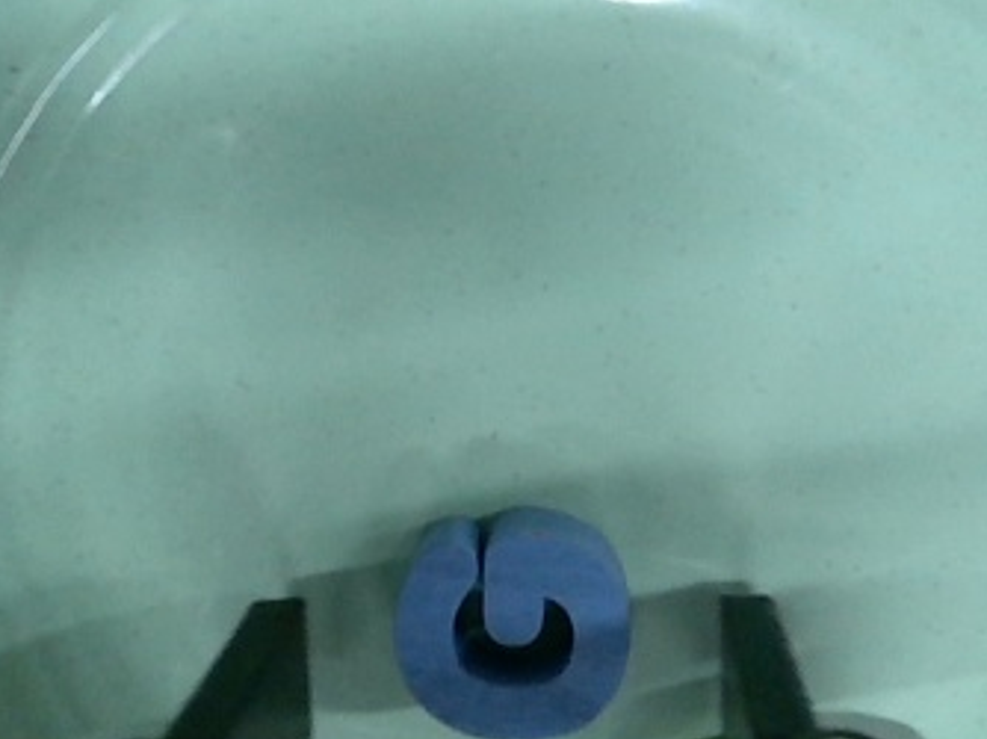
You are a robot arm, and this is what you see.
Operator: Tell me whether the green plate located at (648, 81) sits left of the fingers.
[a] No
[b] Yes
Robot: [a] No
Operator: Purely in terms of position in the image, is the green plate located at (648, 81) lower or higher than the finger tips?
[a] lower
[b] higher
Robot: [b] higher
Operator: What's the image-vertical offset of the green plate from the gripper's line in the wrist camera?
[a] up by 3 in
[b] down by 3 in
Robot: [a] up by 3 in
